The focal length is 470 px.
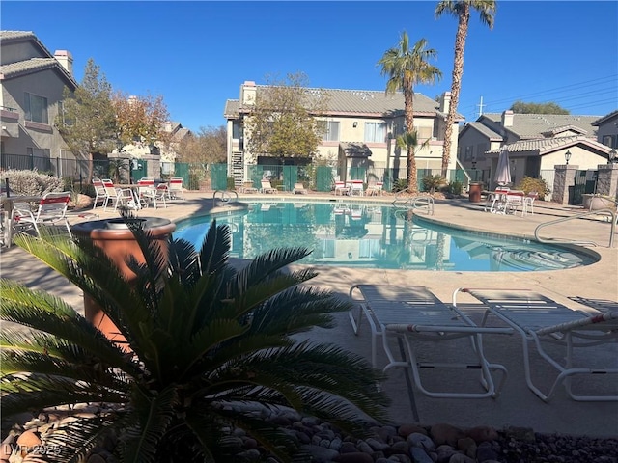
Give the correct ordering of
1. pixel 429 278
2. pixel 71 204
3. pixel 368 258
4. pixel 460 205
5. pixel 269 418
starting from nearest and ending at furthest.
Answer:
pixel 269 418 → pixel 429 278 → pixel 368 258 → pixel 71 204 → pixel 460 205

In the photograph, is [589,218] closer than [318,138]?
Yes

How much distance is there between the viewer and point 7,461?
8.54ft

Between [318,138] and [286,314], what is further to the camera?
[318,138]

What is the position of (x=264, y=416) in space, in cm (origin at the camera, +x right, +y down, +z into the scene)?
(-30, 124, 317)

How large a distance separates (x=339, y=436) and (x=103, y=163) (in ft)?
89.3

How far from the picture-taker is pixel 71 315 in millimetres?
2639

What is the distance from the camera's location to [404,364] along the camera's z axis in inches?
144

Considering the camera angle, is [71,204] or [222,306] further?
[71,204]

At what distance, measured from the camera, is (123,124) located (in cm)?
2470

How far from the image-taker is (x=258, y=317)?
9.31ft

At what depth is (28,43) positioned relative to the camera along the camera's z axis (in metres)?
25.4

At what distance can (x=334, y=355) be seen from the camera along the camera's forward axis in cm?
258

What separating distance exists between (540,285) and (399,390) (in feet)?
14.5

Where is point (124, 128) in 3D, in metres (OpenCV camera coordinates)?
(-9.76, -5.43, 24.98)

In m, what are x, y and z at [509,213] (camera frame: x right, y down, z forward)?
(8.22, -0.73, 19.41)

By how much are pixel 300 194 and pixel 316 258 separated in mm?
19196

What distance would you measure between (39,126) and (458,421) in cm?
2651

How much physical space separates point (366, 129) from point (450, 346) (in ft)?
108

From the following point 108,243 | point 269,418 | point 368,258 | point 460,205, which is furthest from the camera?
point 460,205

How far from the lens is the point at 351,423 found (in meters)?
2.27

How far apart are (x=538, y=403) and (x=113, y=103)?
25.9 m

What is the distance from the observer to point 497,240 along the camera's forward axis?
44.3ft
